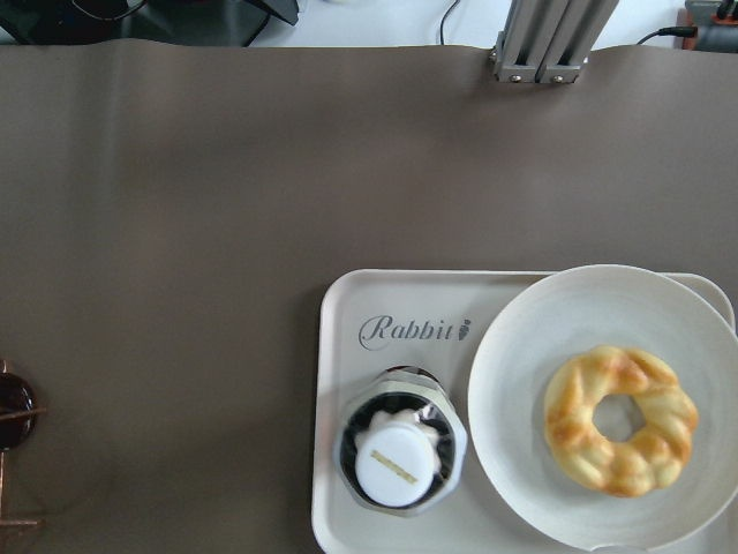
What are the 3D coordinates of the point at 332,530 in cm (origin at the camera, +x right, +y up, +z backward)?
(-2.9, -19.3, -40.3)

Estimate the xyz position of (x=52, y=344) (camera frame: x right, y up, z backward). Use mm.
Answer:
(-265, -58, -444)

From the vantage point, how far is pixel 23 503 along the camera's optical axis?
42.8 cm

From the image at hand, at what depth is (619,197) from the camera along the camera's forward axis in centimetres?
42.1

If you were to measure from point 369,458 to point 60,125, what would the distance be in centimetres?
43.0

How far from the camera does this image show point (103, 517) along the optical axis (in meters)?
0.421

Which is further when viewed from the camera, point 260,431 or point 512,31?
point 260,431

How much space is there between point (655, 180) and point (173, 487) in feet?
1.478

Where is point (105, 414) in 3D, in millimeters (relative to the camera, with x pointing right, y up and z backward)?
(-215, -113, -432)

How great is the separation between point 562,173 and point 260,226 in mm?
249

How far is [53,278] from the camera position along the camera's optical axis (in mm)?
451

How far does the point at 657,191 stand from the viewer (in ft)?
1.375

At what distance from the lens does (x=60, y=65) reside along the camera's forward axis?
1.568ft

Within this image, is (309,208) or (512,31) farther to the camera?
(309,208)

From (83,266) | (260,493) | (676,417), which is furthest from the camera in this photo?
(83,266)

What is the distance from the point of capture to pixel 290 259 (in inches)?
17.21

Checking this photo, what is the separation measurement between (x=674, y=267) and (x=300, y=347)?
29.7 cm

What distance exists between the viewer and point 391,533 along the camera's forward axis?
40.0cm

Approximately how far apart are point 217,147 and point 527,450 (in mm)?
350

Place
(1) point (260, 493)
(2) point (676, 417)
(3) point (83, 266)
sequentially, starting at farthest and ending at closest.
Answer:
1. (3) point (83, 266)
2. (1) point (260, 493)
3. (2) point (676, 417)

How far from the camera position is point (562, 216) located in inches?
16.65

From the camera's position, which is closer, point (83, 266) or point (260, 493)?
point (260, 493)

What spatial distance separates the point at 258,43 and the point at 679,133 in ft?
1.388
